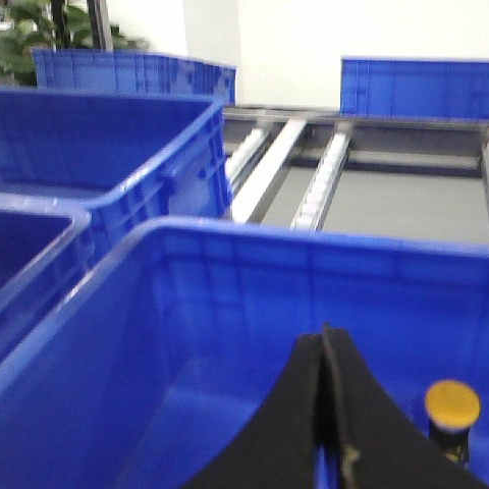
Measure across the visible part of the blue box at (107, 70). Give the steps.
True span ≈ 74.9 cm
Endpoints: (35, 64), (234, 81)
Span in pixels = √((234 − 35)² + (81 − 64)²) = 200 px
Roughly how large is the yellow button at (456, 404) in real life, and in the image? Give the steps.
True span ≈ 3.8 cm
Endpoints: (425, 404), (480, 404)
Span in pixels = 480 − 425 = 55 px
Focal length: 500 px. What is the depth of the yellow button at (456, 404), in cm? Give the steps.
Distance = focal length × true span ÷ span in pixels = 500 × 3.8 ÷ 55 = 34.5 cm
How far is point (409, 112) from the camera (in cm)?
139.0
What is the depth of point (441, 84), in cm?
136.0
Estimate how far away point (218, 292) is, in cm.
44.5
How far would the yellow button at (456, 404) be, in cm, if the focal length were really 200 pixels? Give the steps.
Distance = focal length × true span ÷ span in pixels = 200 × 3.8 ÷ 55 = 13.8 cm
